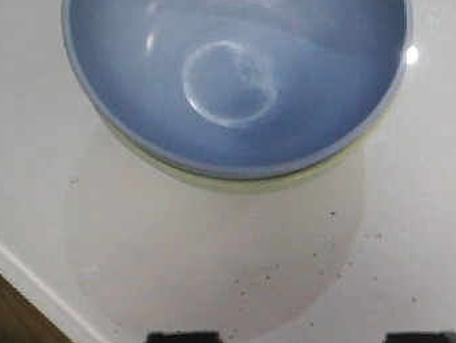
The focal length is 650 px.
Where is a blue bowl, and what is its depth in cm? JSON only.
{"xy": [236, 28], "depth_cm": 32.2}
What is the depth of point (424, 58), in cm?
33.6
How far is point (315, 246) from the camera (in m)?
0.303
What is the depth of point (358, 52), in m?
0.294
